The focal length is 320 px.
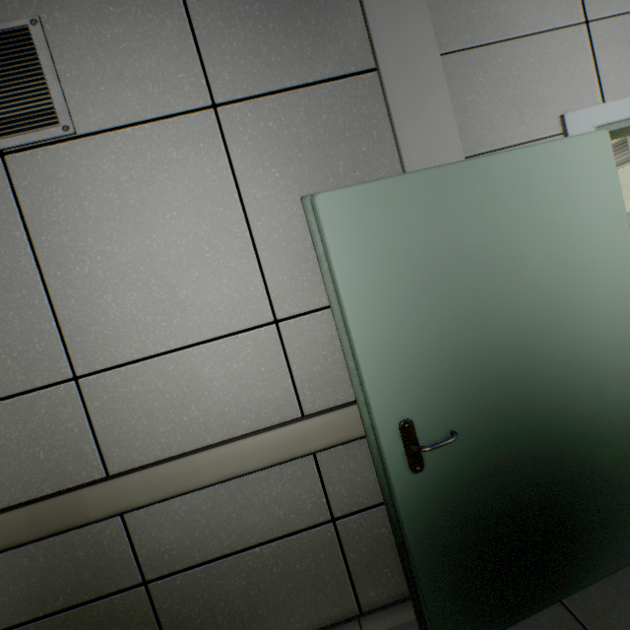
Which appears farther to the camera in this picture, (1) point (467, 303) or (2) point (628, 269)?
(2) point (628, 269)

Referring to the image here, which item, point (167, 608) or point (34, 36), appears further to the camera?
point (167, 608)

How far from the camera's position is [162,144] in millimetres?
1395

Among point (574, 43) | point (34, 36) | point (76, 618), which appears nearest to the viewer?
point (34, 36)

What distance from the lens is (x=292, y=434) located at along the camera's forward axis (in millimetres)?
1444

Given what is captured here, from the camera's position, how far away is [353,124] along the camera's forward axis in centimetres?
146

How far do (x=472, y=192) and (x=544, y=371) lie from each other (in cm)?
86

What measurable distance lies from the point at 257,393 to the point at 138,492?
667mm

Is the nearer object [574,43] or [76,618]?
[76,618]

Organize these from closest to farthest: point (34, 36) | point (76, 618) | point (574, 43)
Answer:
1. point (34, 36)
2. point (76, 618)
3. point (574, 43)

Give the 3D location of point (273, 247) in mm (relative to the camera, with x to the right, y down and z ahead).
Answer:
(-193, -311, 1454)

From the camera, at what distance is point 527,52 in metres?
1.52

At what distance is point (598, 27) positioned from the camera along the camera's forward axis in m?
1.54

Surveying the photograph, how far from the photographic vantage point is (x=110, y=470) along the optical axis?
4.69 ft

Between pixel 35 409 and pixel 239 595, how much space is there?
1274 mm

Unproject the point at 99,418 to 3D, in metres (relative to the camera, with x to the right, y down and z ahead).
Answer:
(-0.97, 0.47, 1.42)

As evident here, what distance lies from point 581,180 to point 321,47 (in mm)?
1330

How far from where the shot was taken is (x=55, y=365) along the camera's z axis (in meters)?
1.39

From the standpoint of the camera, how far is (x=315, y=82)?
56.7 inches

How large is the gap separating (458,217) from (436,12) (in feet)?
3.32

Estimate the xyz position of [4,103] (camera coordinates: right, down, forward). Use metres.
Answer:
(-1.30, -0.89, 1.32)

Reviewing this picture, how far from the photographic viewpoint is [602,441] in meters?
1.47

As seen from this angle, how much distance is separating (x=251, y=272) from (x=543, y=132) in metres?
1.58
